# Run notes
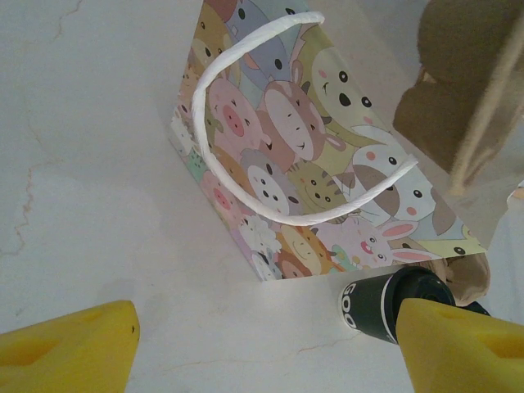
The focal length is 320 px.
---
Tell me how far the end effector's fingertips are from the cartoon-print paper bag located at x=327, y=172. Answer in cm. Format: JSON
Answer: {"result_cm": 12.2}
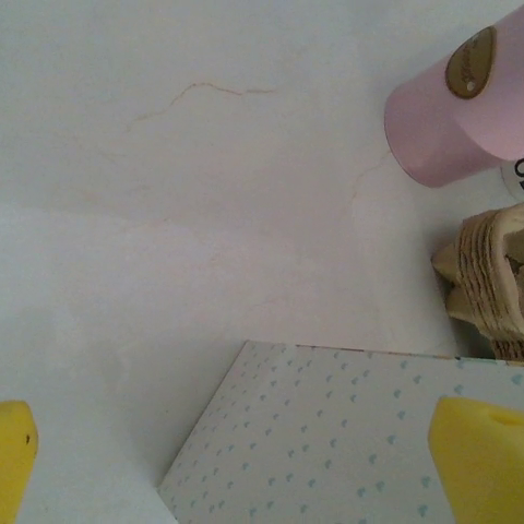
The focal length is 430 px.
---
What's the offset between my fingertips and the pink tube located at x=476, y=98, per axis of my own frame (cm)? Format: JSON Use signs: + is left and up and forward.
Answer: {"left_cm": -18.0, "up_cm": 4.5, "forward_cm": 26.3}
